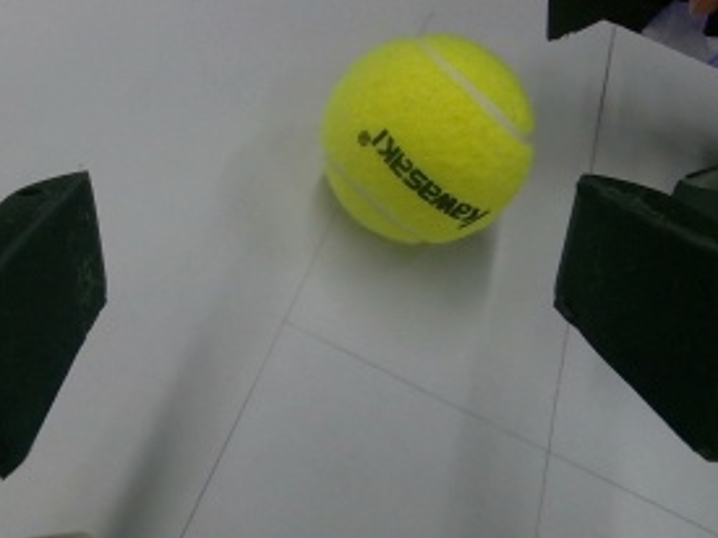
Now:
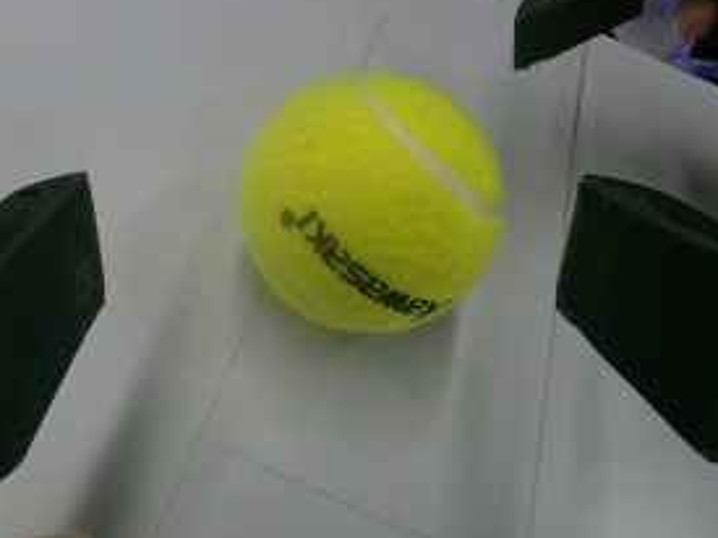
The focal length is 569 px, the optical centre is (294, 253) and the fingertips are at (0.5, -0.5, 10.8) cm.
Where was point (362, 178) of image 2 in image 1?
[423, 104]
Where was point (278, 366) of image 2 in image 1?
[346, 273]
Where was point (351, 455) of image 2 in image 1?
[405, 342]
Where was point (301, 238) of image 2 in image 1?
[374, 153]
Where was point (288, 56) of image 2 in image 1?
[351, 40]
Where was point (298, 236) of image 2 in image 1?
[372, 151]
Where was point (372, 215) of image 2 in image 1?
[430, 132]
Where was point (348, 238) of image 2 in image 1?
[411, 150]
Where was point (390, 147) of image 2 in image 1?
[445, 81]
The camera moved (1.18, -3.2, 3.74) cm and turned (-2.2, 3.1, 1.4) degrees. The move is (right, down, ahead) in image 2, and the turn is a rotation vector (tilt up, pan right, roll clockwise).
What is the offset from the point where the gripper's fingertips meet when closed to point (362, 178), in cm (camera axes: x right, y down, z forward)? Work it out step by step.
In image 1: (423, 104)
Lens distortion: small
Without the rotation = (423, 104) rotated by (2.2, -3.1, -1.4) degrees = (388, 79)
Parallax in y = 79 - 178 = -99 px
Pixels from centre = 79 - 253 = -174 px
Depth = (focal length · move down - pixels from centre · move ahead) / parallax = (569 · (-3.2) - (-174) · 3.74) / (-99) = (-1820.8 - (-650.76)) / (-99) = -1170.04 / (-99) = 11.8 cm
Right of the camera = (x - centre x) · depth / focal length = (362 - 294) · 11.8 / 569 = 1.4 cm
Down from the camera = (y - centre y) · depth / focal length = (178 - 253) · 11.8 / 569 = -1.6 cm
From the fingertips = (right, down, depth) - fingertips = (1.4, -1.6, 11.8) - (0.5, -0.5, 10.8) = (0.9, -1.1, 1.0) cm
Would closing now pinch that exact spot? maybe
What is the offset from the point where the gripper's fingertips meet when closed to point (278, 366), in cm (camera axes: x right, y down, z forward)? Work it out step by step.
In image 1: (346, 273)
Lens distortion: small
Without the rotation = (346, 273) rotated by (2.2, -3.1, -1.4) degrees = (315, 250)
Parallax in y = 250 - 366 = -116 px
Pixels from centre = 250 - 253 = -3 px
Depth = (focal length · move down - pixels from centre · move ahead) / parallax = (569 · (-3.2) - (-3) · 3.74) / (-116) = (-1820.8 - (-11.22)) / (-116) = -1809.58 / (-116) = 15.6 cm
Right of the camera = (x - centre x) · depth / focal length = (278 - 294) · 15.6 / 569 = -0.4 cm
Down from the camera = (y - centre y) · depth / focal length = (366 - 253) · 15.6 / 569 = 3.1 cm
From the fingertips = (right, down, depth) - fingertips = (-0.4, 3.1, 15.6) - (0.5, -0.5, 10.8) = (-0.9, 3.6, 4.8) cm
Would closing now pinch that exact spot? no
